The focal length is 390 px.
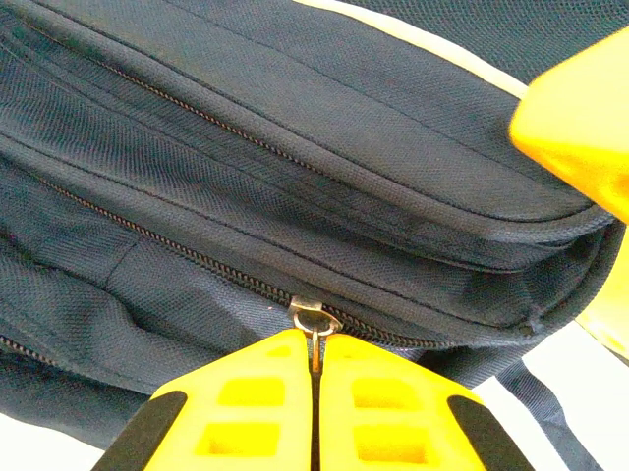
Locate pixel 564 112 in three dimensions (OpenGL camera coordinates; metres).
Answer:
(0.042, 0.021, -0.064)

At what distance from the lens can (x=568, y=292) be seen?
9.8 cm

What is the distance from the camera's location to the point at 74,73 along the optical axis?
10.2cm

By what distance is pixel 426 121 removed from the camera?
96mm

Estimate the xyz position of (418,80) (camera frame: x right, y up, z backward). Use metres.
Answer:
(0.027, 0.039, -0.097)

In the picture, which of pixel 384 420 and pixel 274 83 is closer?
pixel 384 420

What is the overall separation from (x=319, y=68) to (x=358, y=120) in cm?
1.7

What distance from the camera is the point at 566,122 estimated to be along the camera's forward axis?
6.3 cm

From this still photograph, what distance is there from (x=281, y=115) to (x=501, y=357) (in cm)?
9.0

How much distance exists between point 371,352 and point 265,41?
7.9 cm

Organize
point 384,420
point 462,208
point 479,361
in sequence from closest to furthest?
point 384,420 < point 462,208 < point 479,361

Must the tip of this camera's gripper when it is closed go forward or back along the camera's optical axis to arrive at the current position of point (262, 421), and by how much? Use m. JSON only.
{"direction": "back", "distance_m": 0.038}

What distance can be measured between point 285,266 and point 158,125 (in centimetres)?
5.0

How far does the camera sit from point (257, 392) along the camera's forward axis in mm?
71

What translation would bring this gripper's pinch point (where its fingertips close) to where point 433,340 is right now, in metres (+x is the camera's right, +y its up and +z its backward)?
(0.031, 0.002, -0.005)

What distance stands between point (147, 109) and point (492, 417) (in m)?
0.102

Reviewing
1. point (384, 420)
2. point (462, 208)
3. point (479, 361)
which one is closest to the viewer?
point (384, 420)

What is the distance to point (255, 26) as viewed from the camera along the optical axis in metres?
0.097

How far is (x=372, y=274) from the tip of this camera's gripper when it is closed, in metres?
0.025

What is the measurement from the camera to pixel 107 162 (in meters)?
0.104

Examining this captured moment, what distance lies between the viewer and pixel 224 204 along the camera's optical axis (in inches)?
3.97

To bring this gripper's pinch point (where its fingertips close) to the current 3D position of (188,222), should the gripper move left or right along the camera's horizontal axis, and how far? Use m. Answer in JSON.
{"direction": "left", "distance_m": 0.033}

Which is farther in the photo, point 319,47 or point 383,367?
point 319,47

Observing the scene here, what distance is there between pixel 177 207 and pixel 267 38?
4.9 centimetres

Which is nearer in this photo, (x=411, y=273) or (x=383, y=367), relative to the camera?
(x=383, y=367)

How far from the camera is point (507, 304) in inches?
3.98

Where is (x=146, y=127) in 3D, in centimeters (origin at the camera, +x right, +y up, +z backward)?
(-4.4, 2.8, -10.2)
